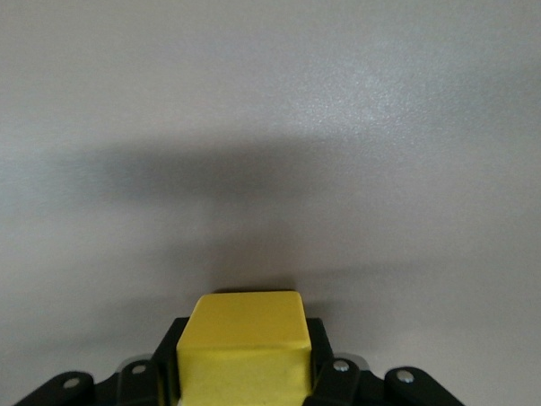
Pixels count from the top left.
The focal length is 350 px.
depth check: the spot at column 303, row 231 vs the yellow block seen at column 243, row 358, which is farther The spot at column 303, row 231 is the more distant one.
Say the depth of the spot at column 105, row 305. Estimated at 6.8 in.
Give an estimate of the distance between the spot at column 241, row 164 and the spot at column 89, row 234. About 3.2 in apart.
Compute the norm of the vector from the spot at column 440, row 344 to the yellow block seen at column 243, row 358. Roughly 4.1 in.
Find the distance between the spot at column 536, row 284 and the camera. That's 6.4 in.
What is the distance between the camera and the spot at column 89, row 234? It's 6.5 in away.
In three-dimensional space, how far apart are the spot at column 485, row 124 and the spot at column 303, row 231? ~3.7 in
How far from the camera would you say the spot at column 440, row 344 is? Looks like 6.6 in.
